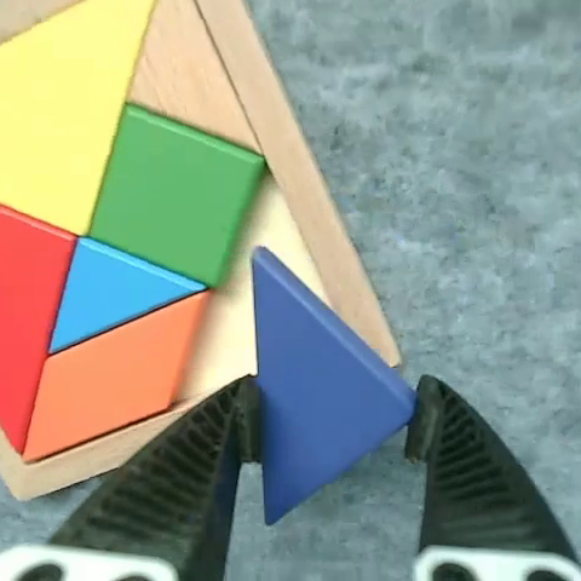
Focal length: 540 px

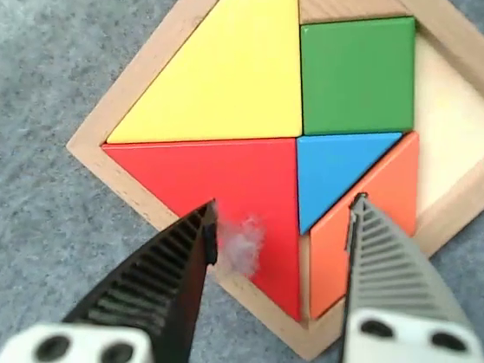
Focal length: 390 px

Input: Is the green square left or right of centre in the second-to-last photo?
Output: Left.
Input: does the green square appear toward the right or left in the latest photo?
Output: Right.
